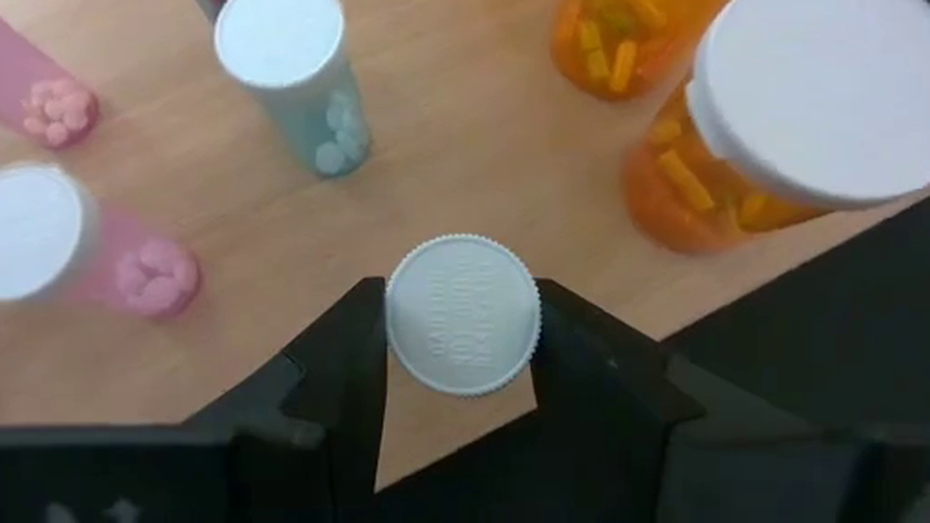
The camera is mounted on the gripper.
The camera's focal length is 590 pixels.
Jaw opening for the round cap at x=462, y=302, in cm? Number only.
2.4
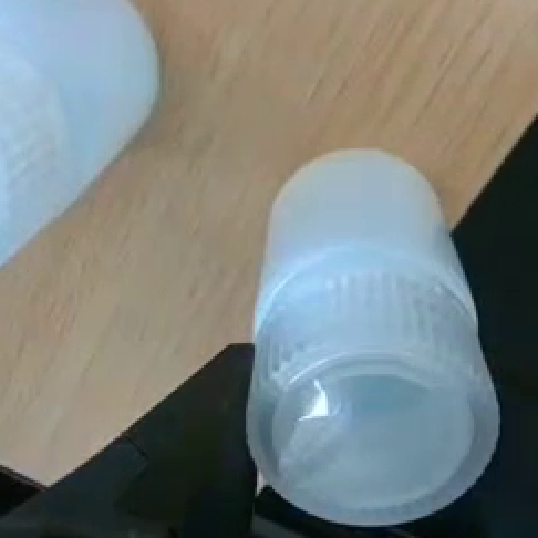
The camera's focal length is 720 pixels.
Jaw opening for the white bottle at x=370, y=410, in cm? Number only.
3.0
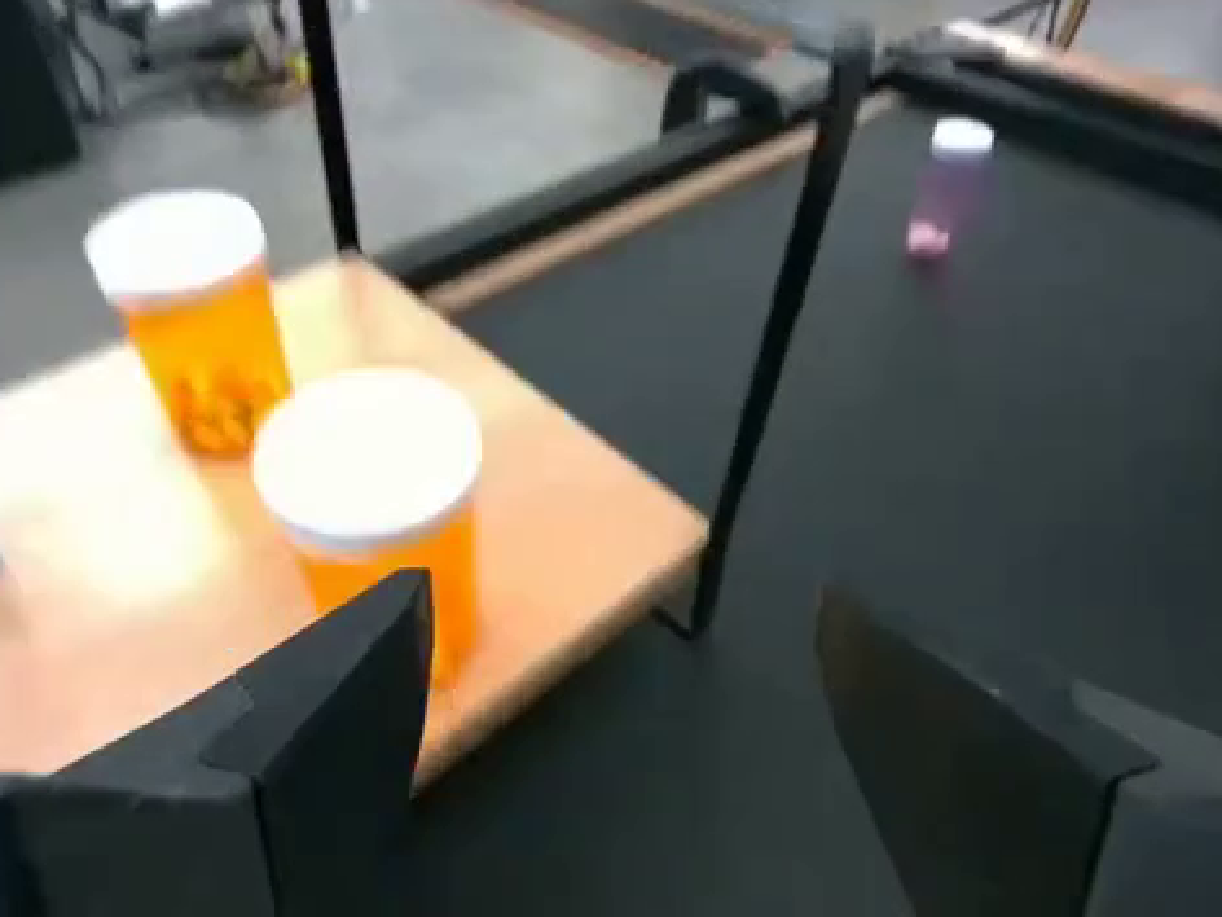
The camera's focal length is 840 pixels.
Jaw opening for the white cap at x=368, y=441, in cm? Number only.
4.5
